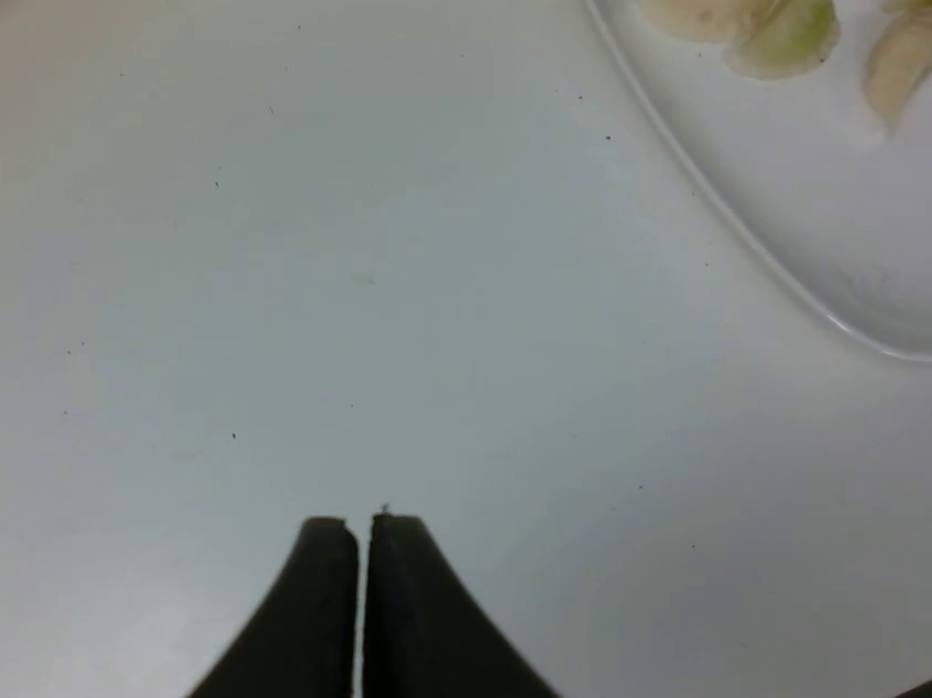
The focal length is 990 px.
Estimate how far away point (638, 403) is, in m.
0.332
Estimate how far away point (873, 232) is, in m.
0.344
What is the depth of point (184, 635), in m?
0.314
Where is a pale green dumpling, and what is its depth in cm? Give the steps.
Pixel: (788, 48)
Opposite edges: (767, 17), (822, 62)
Size in the image = sqrt((822 - 767)^2 + (62 - 17)^2) = 71 px
Real size ≈ 2.6 cm
Distance = focal length * real size / size in the image = 990 * 2.6 / 71 = 36.3 cm
